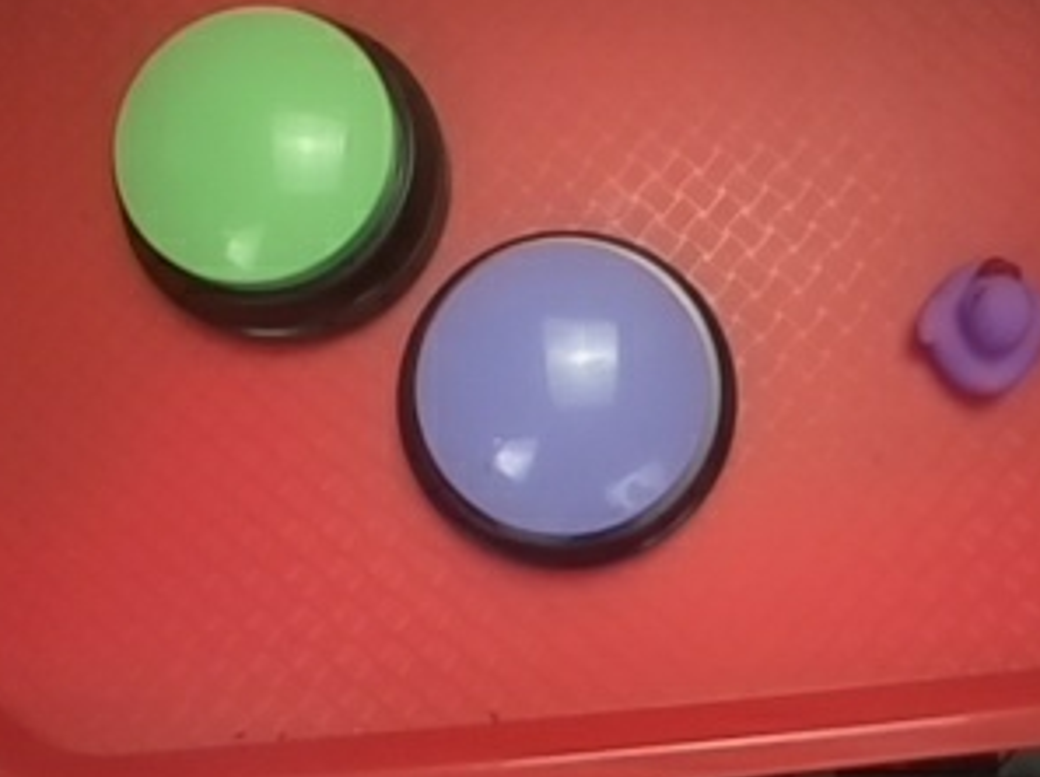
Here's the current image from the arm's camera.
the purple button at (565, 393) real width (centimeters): 8
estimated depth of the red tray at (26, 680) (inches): 12
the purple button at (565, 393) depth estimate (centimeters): 28
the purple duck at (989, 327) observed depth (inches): 11
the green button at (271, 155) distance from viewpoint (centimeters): 28
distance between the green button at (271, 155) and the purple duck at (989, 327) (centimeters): 18
